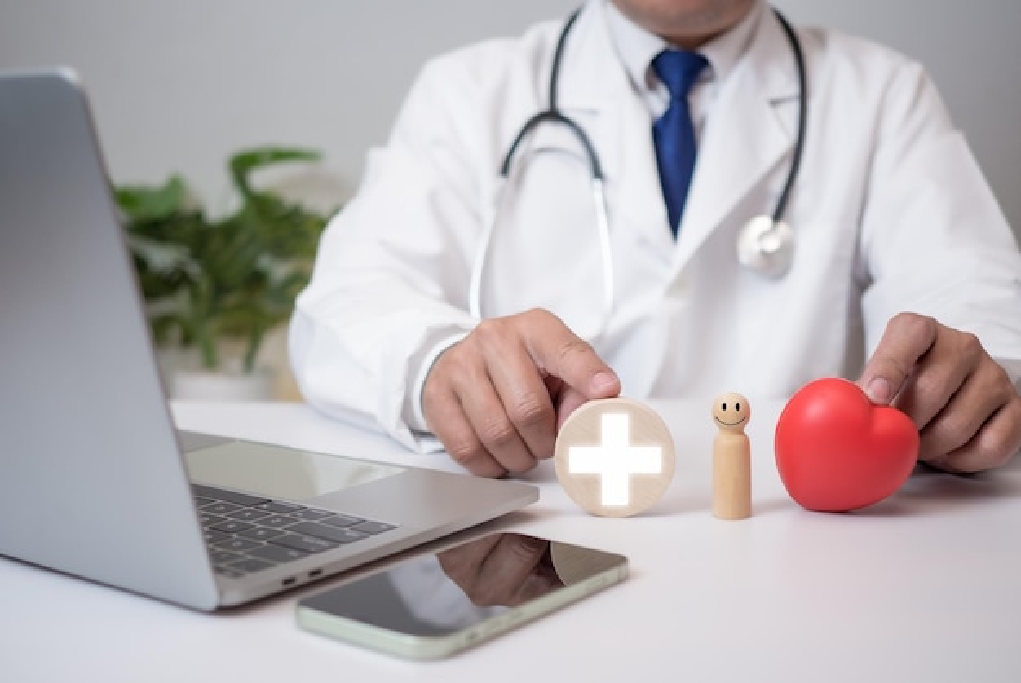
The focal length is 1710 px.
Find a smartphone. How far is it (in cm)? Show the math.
Pixel: (460, 595)
Edge pixels: (300, 625), (627, 563)
Size in pixels = √((627 − 300)² + (625 − 563)²) = 333 px
Physical size ≈ 13.3 cm
Depth = focal length × physical size / size in pixels = 1710 × 13.3 / 333 = 68.3 cm
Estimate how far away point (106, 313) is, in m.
0.630
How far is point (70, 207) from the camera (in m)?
0.624
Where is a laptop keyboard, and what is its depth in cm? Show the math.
Pixel: (271, 530)
Edge pixels: (203, 527), (395, 527)
Size in pixels = 395 − 203 = 192 px
Physical size ≈ 8.5 cm
Depth = focal length × physical size / size in pixels = 1710 × 8.5 / 192 = 75.7 cm
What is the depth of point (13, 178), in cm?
63.9
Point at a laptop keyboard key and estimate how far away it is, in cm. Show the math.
Pixel: (328, 532)
Edge pixels: (291, 527), (364, 537)
Size in pixels = √((364 − 291)² + (537 − 527)²) = 74 px
Physical size ≈ 3.3 cm
Depth = focal length × physical size / size in pixels = 1710 × 3.3 / 74 = 76.3 cm
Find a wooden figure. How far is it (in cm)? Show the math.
Pixel: (731, 458)
Edge pixels: (731, 393), (733, 519)
Size in pixels = √((733 − 731)² + (519 − 393)²) = 126 px
Physical size ≈ 6.1 cm
Depth = focal length × physical size / size in pixels = 1710 × 6.1 / 126 = 82.8 cm
